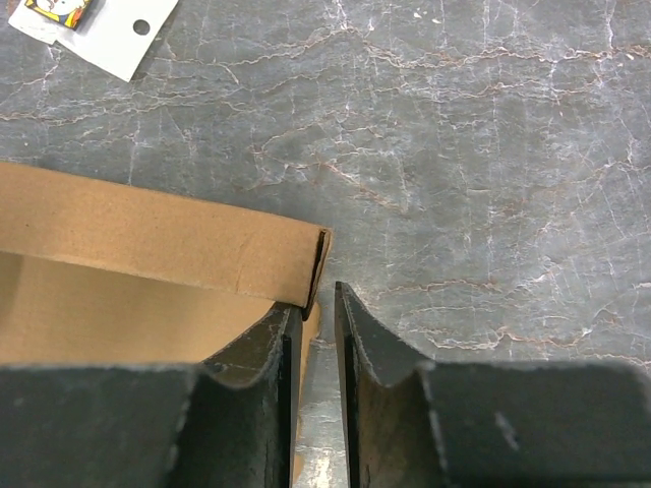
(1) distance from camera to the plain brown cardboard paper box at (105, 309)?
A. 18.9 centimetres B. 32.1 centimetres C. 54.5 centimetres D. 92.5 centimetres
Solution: A
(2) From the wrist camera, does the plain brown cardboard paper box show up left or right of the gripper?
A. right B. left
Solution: B
